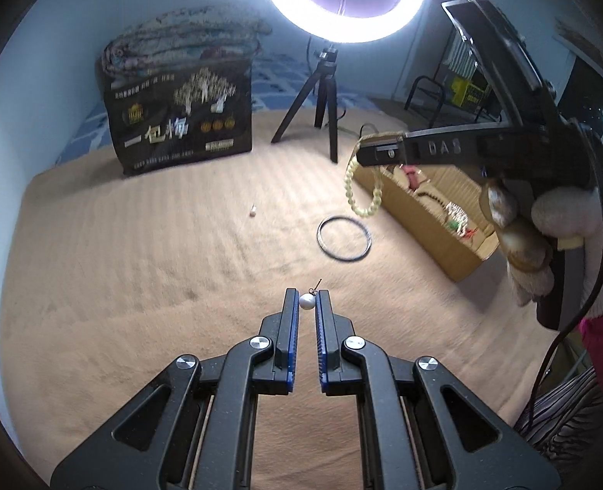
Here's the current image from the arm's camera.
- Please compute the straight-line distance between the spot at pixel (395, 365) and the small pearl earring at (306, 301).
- Best guess: 2.2 inches.
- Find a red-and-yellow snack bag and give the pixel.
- No red-and-yellow snack bag in view, so I can't say.
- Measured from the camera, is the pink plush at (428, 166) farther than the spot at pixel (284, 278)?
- This image doesn't seem to have a pink plush in it.
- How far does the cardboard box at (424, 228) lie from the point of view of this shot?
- About 11.3 inches.
